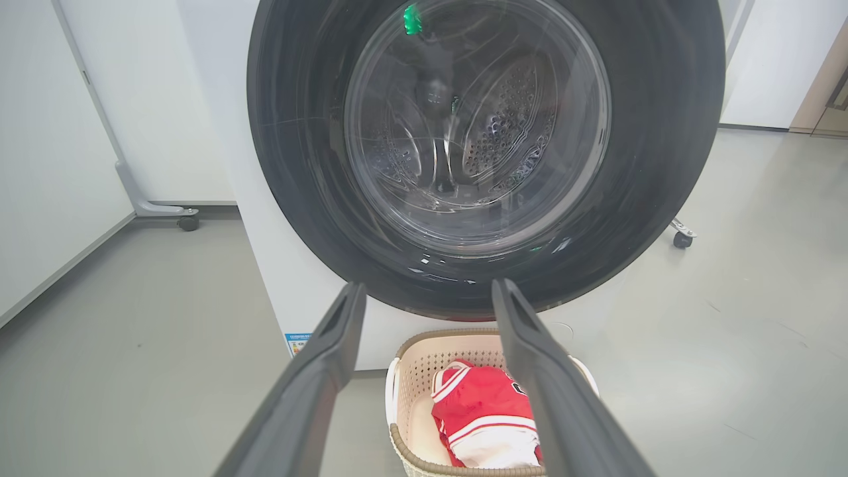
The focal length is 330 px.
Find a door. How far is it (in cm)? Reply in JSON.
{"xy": [427, 285], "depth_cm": 42.7}
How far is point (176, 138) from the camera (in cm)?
81.7
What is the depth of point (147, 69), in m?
0.719
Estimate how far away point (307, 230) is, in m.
0.380
